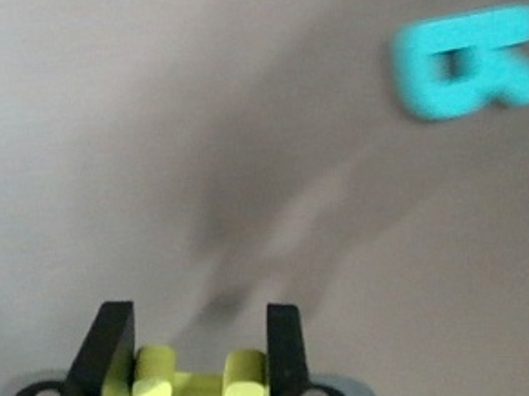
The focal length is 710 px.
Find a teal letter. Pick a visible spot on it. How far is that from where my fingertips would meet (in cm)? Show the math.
Where the fingertips would meet: pixel (197, 364), depth ≈ 16.4 cm
Teal letter: pixel (473, 62), depth ≈ 17.5 cm
Forward = object depth - fingertip depth = 17.5 - 16.4 = 1.1 cm
Right of the fingertips ≈ 6.8 cm
Down from the fingertips ≈ -7.1 cm
Straight-line distance = √(forward² + right² + down²) = √(1.1² + 6.8² + (-7.1)²) = 9.9 cm
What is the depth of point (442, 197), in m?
0.19
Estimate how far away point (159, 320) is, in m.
0.20
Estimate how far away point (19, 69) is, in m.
0.18
